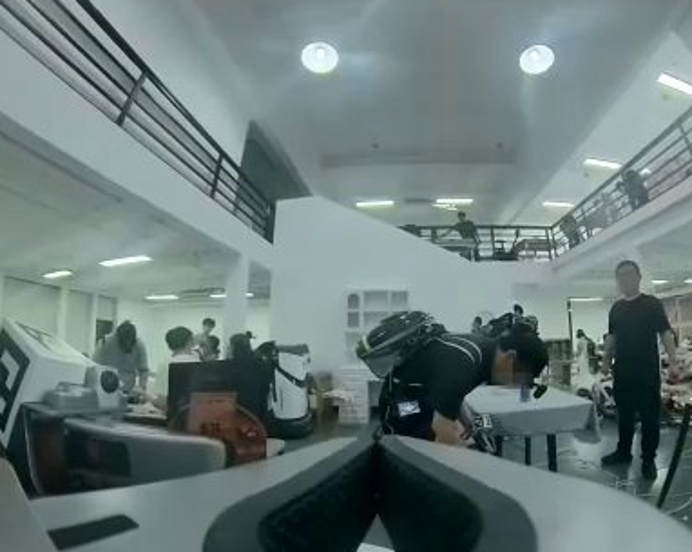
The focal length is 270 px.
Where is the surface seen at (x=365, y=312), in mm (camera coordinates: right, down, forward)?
(299, 577, 4310)

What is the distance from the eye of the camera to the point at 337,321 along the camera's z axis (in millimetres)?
4348

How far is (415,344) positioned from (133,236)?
4.431m

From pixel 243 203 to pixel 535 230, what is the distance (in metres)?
6.689

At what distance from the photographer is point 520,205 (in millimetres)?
7489

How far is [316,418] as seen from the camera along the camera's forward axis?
3.537 m

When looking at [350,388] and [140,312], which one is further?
[140,312]

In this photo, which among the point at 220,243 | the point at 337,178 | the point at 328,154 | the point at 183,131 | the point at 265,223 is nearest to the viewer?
the point at 183,131

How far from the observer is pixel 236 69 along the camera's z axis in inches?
154.71

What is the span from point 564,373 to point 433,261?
5391 millimetres

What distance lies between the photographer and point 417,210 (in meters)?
8.204

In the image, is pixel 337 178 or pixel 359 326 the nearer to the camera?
pixel 359 326

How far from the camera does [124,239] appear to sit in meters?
3.743

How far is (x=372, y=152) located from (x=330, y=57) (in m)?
2.919

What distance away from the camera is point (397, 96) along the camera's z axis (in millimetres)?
4796

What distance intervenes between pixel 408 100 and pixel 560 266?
4889 mm

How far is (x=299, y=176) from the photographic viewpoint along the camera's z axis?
6.887 m

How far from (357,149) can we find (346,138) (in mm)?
455

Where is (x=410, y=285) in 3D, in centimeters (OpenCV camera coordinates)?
(102.6, 14.0, 428.4)

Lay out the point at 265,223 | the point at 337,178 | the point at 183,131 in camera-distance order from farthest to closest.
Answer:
the point at 337,178 → the point at 265,223 → the point at 183,131

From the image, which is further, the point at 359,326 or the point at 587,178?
the point at 587,178

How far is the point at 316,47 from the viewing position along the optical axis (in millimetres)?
3504

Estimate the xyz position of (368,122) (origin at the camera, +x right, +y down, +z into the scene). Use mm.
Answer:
(434, -3287, 5455)
